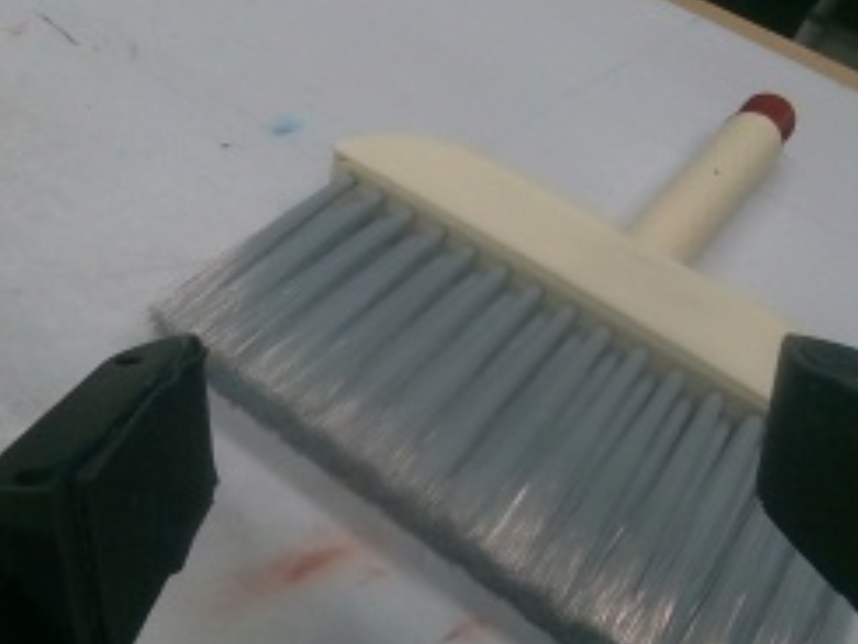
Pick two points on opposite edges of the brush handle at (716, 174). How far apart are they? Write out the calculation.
Physical size: about 2.0 cm
Opposite edges: (698, 159), (743, 197)
Apparent size = sqrt((743 - 698)^2 + (197 - 159)^2) = 59 px
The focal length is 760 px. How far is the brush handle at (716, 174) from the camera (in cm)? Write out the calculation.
Distance from the camera = focal length * physical size / apparent size = 760 * 2.0 / 59 = 25.8 cm
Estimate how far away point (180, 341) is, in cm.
9.5
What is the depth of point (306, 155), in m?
0.233
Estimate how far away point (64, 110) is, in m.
0.221
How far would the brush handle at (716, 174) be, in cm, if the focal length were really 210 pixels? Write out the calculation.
Distance from the camera = focal length * physical size / apparent size = 210 * 2.0 / 59 = 7.1 cm
